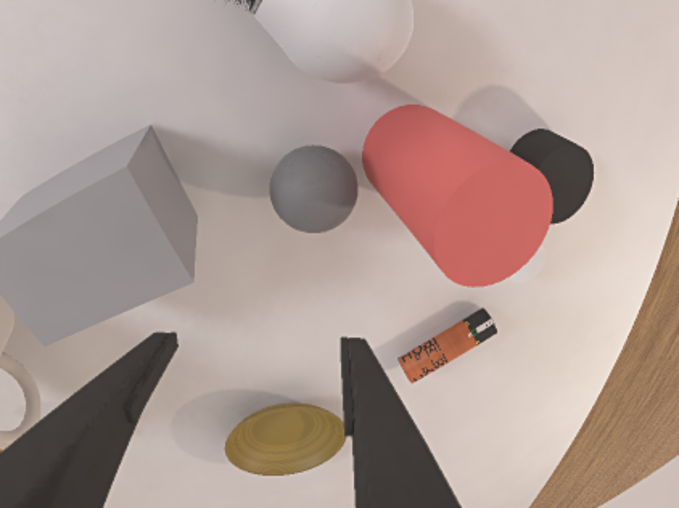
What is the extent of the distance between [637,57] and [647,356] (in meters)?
2.235

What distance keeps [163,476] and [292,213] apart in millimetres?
278

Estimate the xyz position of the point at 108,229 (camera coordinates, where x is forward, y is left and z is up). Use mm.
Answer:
(136, 81, 10)

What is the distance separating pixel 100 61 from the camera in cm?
15.3

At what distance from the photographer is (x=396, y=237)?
0.792ft

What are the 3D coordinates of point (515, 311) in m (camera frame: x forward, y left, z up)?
(0.305, -0.133, -0.042)

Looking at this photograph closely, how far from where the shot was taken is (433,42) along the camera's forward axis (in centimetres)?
18.8

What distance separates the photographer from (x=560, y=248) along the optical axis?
283 mm

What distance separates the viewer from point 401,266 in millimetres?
253

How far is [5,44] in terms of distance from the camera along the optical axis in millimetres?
133

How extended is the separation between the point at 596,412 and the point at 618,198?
226.0 cm

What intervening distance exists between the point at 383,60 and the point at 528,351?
287 millimetres

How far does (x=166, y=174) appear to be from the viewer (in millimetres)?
173

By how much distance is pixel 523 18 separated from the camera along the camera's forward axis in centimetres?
19.0
